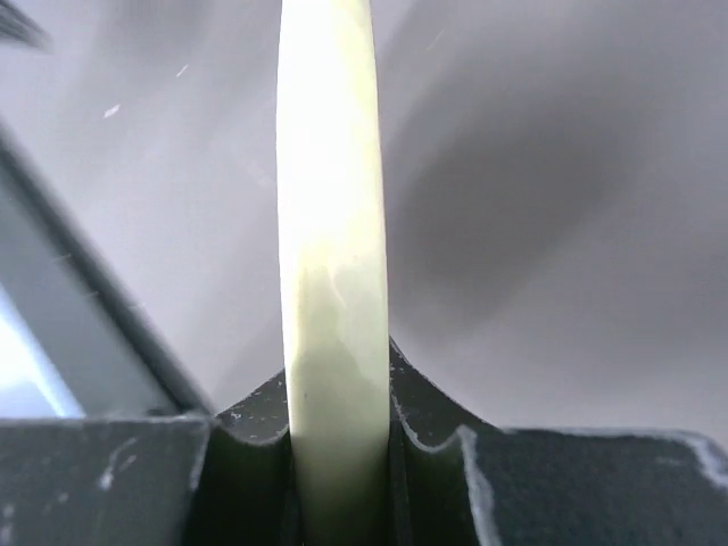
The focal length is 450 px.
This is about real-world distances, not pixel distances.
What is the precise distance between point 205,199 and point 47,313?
240 millimetres

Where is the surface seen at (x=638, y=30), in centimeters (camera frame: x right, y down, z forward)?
(14.3, -12.9, 23.0)

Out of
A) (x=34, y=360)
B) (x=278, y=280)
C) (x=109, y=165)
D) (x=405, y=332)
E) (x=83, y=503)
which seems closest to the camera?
(x=83, y=503)

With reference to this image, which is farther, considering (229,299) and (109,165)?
(109,165)

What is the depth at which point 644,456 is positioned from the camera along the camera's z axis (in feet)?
0.109

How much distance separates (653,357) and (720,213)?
82 millimetres

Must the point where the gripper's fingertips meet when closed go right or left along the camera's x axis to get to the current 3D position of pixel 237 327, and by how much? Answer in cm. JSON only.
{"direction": "left", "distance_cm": 9.8}

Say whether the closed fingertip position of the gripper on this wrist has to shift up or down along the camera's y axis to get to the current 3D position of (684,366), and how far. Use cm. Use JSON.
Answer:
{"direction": "down", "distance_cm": 2.8}

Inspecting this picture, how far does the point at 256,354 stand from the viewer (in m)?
0.354

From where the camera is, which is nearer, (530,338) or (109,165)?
(530,338)

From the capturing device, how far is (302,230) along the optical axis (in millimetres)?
70

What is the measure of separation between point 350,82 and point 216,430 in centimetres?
5.9

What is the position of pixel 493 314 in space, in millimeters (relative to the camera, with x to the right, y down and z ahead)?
(80, 23, 276)

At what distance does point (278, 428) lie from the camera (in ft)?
0.239

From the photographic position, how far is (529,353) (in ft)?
0.886

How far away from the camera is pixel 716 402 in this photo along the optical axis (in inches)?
9.13

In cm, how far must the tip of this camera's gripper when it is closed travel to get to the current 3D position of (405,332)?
15.7

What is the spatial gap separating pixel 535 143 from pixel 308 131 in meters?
0.220

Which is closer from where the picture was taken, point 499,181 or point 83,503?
point 83,503

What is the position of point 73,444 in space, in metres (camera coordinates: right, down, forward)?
(-0.022, 0.012, 0.033)

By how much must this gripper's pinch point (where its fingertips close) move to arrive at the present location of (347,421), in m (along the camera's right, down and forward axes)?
(0.001, 0.002, -0.080)

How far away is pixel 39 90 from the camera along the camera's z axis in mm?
422

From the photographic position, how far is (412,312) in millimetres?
298

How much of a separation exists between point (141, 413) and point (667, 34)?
0.477 meters

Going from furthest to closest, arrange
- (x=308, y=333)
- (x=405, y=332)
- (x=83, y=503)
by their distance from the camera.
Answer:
(x=405, y=332)
(x=308, y=333)
(x=83, y=503)

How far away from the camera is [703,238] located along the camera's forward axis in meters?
0.229

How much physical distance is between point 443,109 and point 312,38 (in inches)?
8.64
